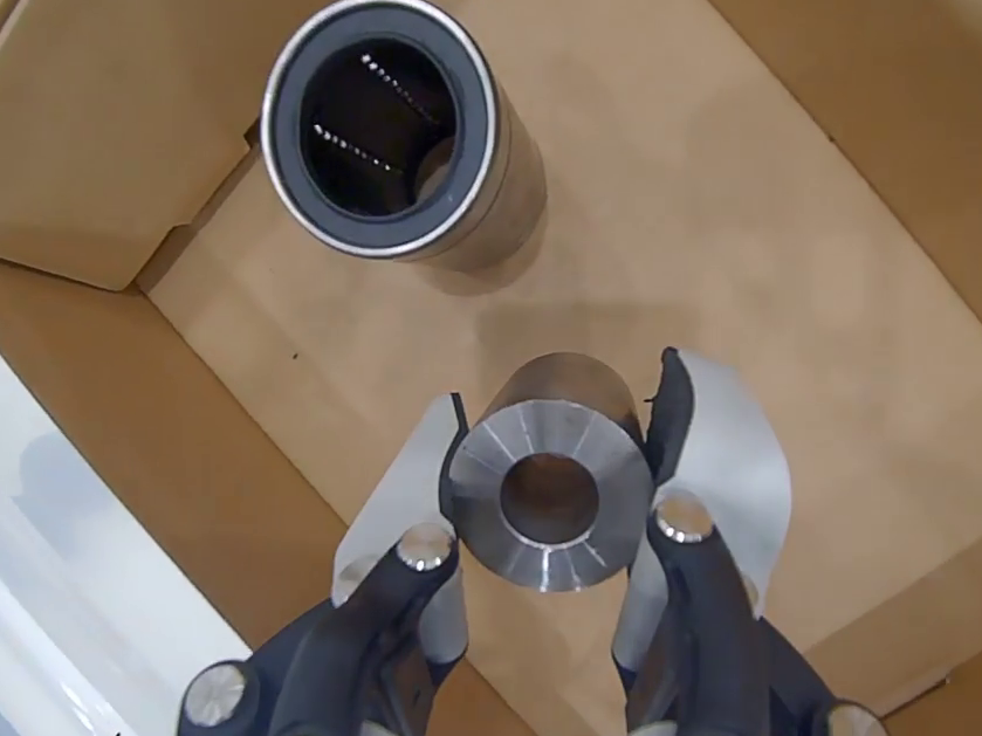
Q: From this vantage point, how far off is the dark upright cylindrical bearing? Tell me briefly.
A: Roughly 5.2 in from the viewpoint.
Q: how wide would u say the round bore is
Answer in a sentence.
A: It's about 0.7 in across.
